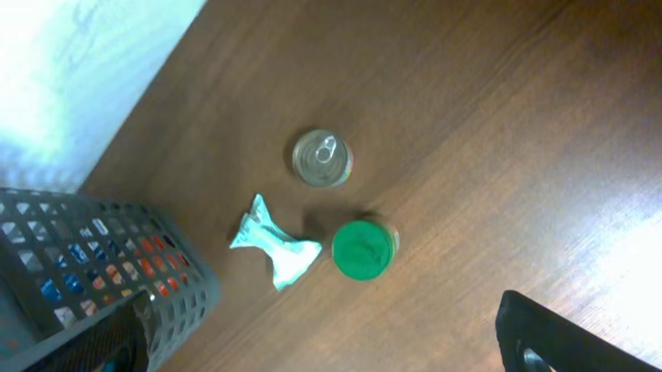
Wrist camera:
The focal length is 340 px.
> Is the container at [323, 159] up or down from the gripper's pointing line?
down
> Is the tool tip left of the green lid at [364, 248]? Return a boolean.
true
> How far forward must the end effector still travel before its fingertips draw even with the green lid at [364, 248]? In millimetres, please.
roughly 233 millimetres
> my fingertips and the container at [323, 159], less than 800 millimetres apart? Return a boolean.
true
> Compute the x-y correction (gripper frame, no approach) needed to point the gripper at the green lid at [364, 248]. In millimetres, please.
38 millimetres to the right; 144 millimetres down
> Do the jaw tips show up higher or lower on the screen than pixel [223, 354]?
higher
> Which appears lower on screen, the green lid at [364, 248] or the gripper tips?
the gripper tips
